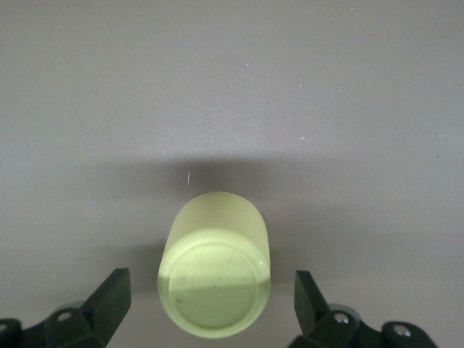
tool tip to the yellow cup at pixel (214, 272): 34 mm
